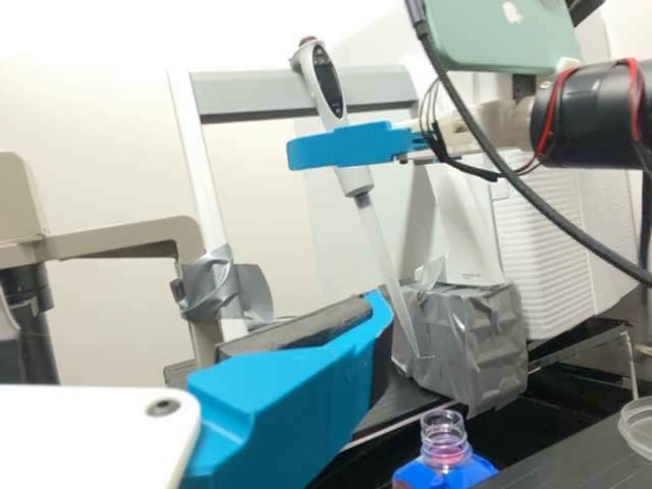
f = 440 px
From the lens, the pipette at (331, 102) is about 46.9 cm away.
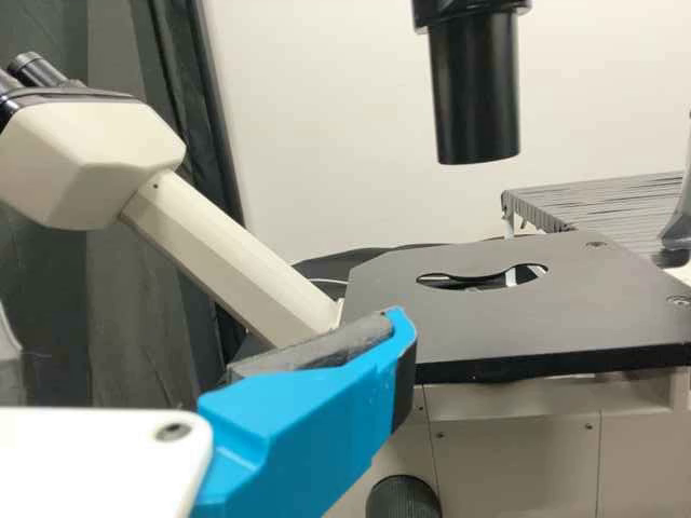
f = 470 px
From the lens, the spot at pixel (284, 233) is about 114.6 cm away.
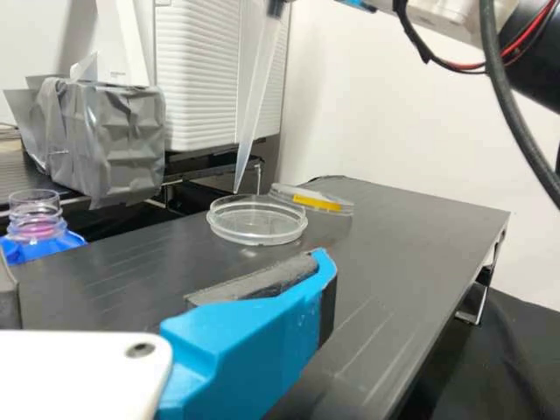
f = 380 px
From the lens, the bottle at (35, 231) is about 29.8 cm away.
